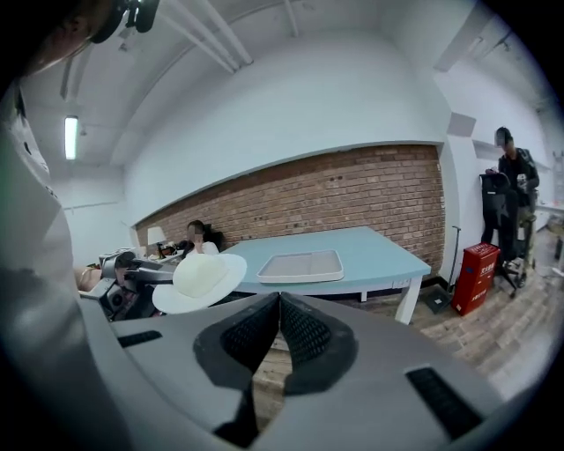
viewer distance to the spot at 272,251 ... 87.2 centimetres
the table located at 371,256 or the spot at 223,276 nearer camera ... the spot at 223,276
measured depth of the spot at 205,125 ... 121.7 centimetres
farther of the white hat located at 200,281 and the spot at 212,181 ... the spot at 212,181
